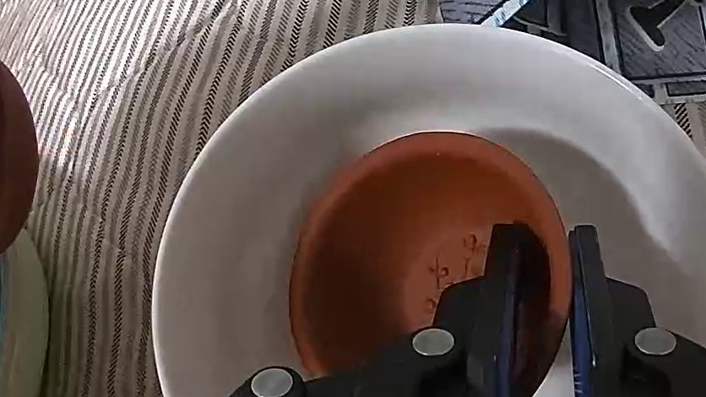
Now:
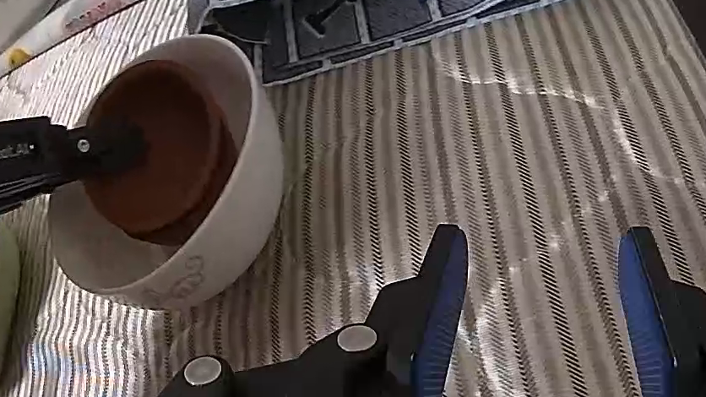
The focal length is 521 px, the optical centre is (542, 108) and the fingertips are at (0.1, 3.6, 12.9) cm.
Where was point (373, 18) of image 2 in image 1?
out of view
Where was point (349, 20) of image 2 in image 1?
[695, 32]
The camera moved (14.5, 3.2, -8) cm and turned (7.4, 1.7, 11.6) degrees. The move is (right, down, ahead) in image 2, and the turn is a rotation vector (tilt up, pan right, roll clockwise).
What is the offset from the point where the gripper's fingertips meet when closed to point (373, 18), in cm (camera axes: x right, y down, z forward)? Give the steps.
Match in image 1: out of view, so can't triangulate
Depth by eye ~ 26.0 cm
Right of the camera ~ -8.9 cm
Down from the camera ~ -4.7 cm
From the fingertips = (right, down, depth) - fingertips = (-8.9, -4.7, 26.0) - (0.1, 3.6, 12.9) = (-9.0, -8.3, 13.1) cm
Is that point where the fingertips would close? no
